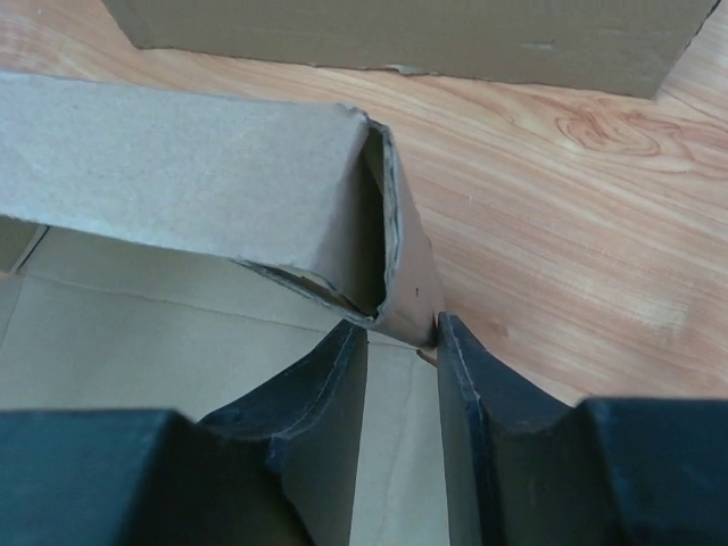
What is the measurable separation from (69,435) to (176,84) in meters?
0.254

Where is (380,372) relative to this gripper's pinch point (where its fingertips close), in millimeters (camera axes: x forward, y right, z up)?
(55, 2, -24)

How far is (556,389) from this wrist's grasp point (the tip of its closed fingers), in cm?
8.8

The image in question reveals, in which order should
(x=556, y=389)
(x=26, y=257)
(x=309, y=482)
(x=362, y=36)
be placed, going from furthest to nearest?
(x=26, y=257) > (x=362, y=36) > (x=556, y=389) > (x=309, y=482)

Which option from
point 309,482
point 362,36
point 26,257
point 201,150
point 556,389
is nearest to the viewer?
point 309,482

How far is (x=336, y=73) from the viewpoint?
239mm

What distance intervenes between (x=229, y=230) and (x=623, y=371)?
6.75 inches

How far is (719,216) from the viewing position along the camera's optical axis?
7.57 inches

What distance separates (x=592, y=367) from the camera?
7.47 inches

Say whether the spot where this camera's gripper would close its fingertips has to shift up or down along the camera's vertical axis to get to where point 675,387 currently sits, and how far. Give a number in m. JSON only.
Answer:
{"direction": "down", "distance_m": 0.028}

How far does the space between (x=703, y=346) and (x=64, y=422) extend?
21.6cm

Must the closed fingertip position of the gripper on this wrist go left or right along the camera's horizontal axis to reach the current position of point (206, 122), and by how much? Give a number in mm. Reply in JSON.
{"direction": "left", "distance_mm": 34}

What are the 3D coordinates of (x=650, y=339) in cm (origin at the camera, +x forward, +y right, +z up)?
(18.8, 11.6, -2.7)

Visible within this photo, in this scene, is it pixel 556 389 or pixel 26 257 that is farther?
pixel 26 257

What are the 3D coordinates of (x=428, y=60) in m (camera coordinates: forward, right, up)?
(0.220, 0.030, 0.097)

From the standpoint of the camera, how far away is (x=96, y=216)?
8.6 cm

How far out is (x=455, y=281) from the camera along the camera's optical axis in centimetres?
20.7

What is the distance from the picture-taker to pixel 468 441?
2.71 inches

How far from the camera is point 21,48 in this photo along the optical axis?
276 millimetres

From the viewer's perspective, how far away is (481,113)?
0.221 meters

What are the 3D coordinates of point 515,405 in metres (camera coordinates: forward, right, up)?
(0.078, 0.025, -0.022)

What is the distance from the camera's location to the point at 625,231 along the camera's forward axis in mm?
198

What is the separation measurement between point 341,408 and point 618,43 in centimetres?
18.1

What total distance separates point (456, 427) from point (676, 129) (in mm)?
191

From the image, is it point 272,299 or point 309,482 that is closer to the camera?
point 309,482

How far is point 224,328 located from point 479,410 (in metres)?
0.165

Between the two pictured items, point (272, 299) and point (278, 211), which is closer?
point (278, 211)
